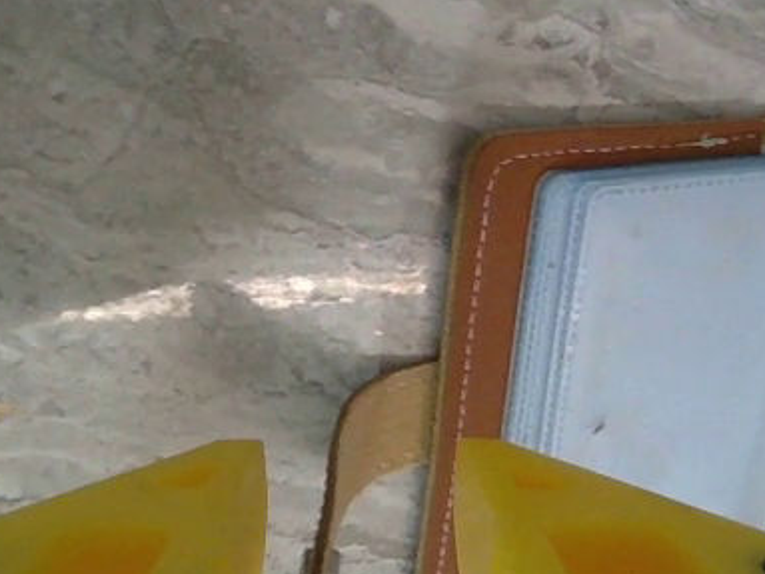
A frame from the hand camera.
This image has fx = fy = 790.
Input: How distant is the strap at (x=386, y=417) from the gripper fingertips? Tell me briefly.
Output: The strap at (x=386, y=417) is 42 millimetres away.
Input: am I lined up on the wallet to within 40 millimetres
Reply YES or NO.
Output: NO.
